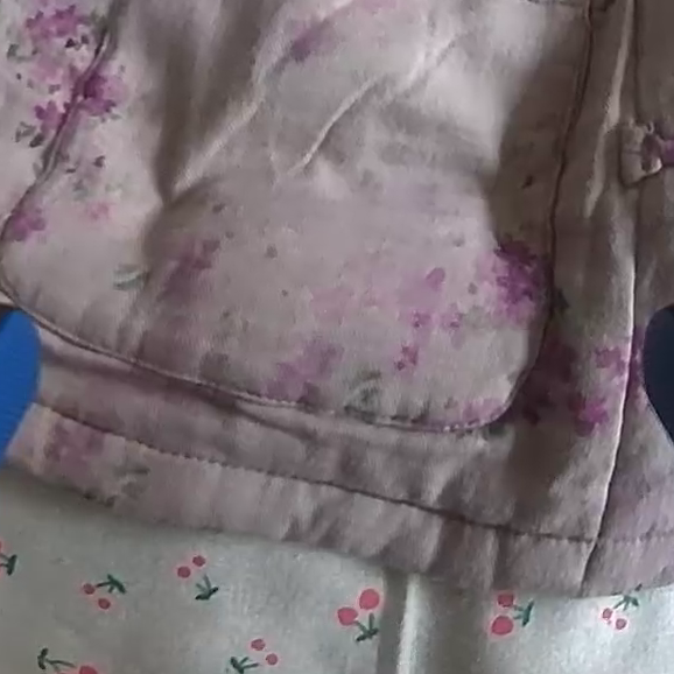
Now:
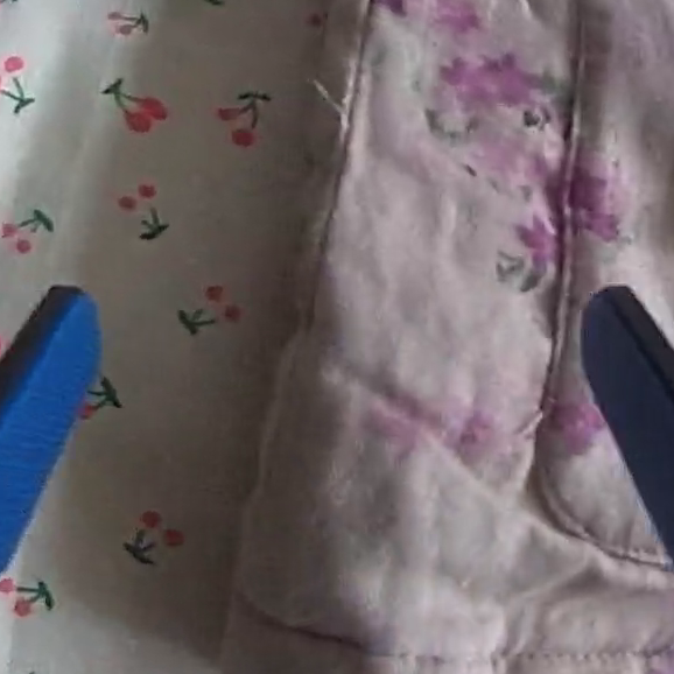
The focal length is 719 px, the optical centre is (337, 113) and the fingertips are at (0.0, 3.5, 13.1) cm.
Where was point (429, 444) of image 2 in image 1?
out of view
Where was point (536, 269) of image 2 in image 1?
[42, 133]
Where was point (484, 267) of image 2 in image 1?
[7, 131]
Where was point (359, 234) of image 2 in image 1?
out of view
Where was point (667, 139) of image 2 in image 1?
[163, 45]
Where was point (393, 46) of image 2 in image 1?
[3, 11]
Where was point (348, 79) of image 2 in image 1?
out of view
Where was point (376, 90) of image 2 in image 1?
out of view
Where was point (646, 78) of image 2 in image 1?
[153, 5]
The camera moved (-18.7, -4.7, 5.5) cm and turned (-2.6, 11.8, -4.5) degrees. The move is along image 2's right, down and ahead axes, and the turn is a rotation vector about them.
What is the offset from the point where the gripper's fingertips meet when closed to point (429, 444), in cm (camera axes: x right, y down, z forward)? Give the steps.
Match in image 1: out of view, so can't triangulate
Estimated depth ≈ 11.8 cm
Right of the camera ≈ 1.7 cm
Down from the camera ≈ 5.9 cm
Offset = (right, down, depth) - fingertips = (1.7, 5.9, 11.8) - (0.0, 3.5, 13.1) = (1.7, 2.4, -1.3) cm
Between the fingers? no
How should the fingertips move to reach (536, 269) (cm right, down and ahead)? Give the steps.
Match in image 1: (42, 133)
Lens distortion: large, but it has little effect on this depth
Without the rotation = (42, 133) rotated by (2.6, -11.8, 4.5) degrees = (-149, 68)
Disparity in x = -149 - 536 = -685 px
Pixels from centre = -149 - 337 = -486 px
Depth = (focal length × move right - pixels from centre × move ahead) / disparity = (719 × (-18.7) - (-486) × 5.5) / (-685) = (-13445.3 - (-2673)) / (-685) = -10772.3 / (-685) = 15.7 cm
Right of the camera ≈ 4.5 cm
Down from the camera ≈ 3.6 cm
Offset = (right, down, depth) - fingertips = (4.5, 3.6, 15.7) - (0.0, 3.5, 13.1) = (4.5, 0.1, 2.6) cm
Between the fingers? no
